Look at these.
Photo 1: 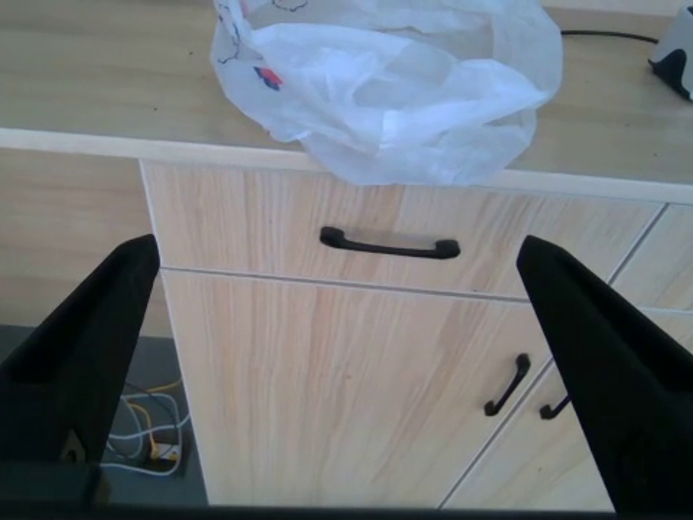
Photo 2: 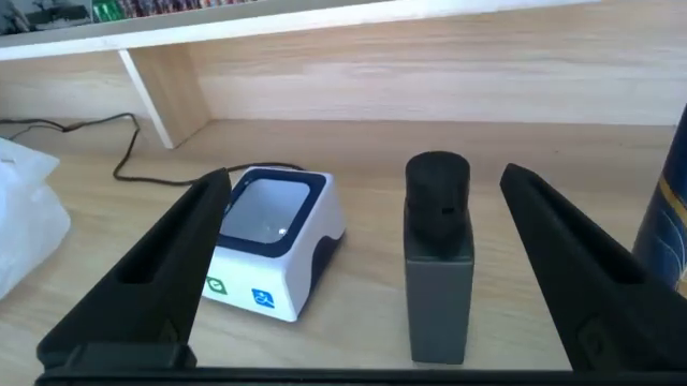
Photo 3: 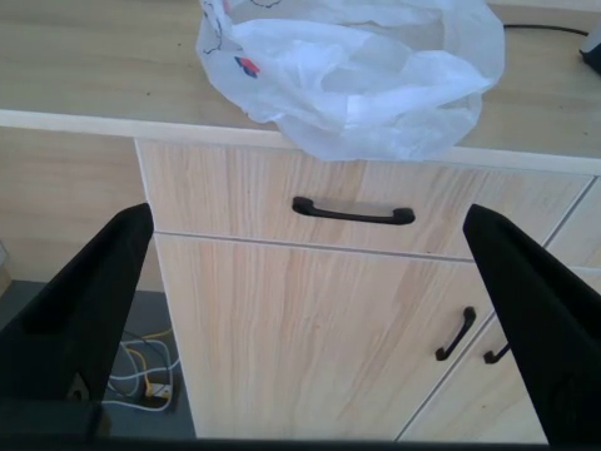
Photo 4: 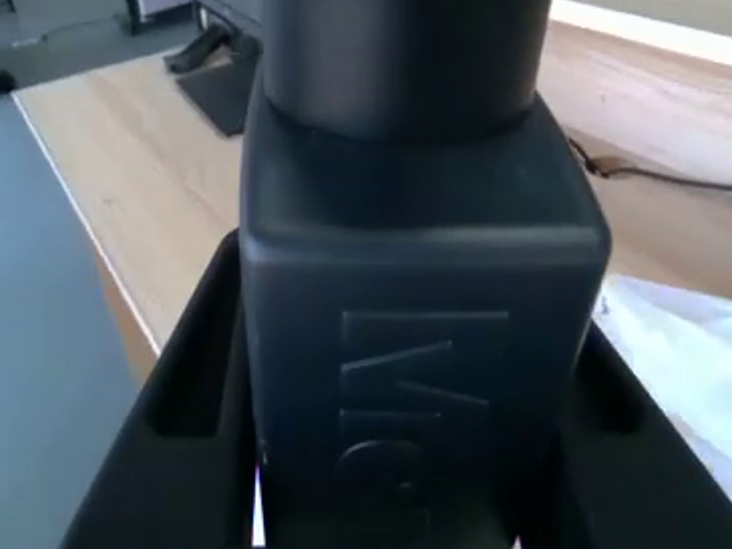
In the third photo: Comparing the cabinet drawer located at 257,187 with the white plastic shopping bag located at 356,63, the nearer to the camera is the white plastic shopping bag.
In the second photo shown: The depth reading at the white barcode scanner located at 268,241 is 27 centimetres.
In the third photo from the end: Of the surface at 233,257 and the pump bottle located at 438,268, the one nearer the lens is the pump bottle located at 438,268.
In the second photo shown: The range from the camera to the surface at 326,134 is 51 centimetres.
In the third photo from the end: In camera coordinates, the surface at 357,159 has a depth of 45 centimetres.
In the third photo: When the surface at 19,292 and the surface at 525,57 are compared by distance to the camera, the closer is the surface at 525,57.
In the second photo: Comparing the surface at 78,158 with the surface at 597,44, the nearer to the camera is the surface at 597,44.
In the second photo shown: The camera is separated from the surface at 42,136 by 72 centimetres.
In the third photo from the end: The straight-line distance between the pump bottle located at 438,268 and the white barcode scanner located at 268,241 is 14 centimetres.
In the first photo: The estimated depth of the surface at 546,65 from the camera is 39 centimetres.
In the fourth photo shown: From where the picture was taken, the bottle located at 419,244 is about 6 centimetres away.
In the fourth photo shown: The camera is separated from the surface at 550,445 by 8 centimetres.
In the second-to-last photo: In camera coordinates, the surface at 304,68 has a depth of 31 centimetres.
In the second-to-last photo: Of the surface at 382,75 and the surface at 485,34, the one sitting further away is the surface at 485,34.
